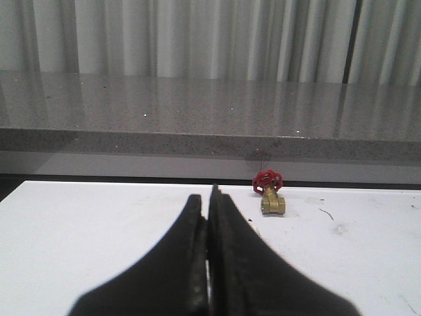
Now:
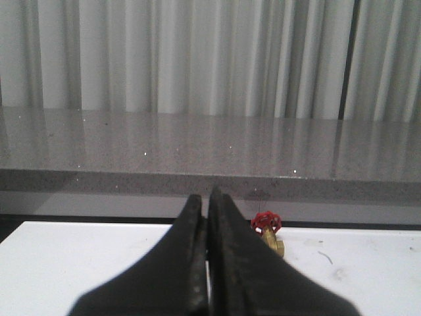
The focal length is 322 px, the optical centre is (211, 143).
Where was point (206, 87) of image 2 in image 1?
[207, 50]
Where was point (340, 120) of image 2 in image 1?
[344, 83]
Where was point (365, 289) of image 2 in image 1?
[365, 244]
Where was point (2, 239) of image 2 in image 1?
[2, 198]
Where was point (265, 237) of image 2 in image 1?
[266, 194]
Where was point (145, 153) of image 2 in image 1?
[145, 114]
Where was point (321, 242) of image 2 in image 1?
[322, 200]
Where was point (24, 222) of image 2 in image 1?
[24, 181]
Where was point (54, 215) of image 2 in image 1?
[54, 175]
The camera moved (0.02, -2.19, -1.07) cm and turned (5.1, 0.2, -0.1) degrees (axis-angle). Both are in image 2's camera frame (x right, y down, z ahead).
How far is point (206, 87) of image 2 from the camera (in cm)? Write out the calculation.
In image 1: (207, 50)
Lens distortion: small
Corrected for the turn = (207, 50) rotated by (-5.1, -0.2, 0.1) degrees = (206, 80)
Parallax in y = 80 - 87 = -7 px, too small to triangulate
Estimated depth ~ 117.0 cm
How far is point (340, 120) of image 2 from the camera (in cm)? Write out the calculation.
In image 1: (344, 83)
Lens distortion: small
Corrected for the turn = (344, 83) rotated by (-5.1, -0.2, 0.1) degrees = (341, 113)
Parallax in y = 113 - 120 = -7 px, too small to triangulate
Estimated depth ~ 118.0 cm
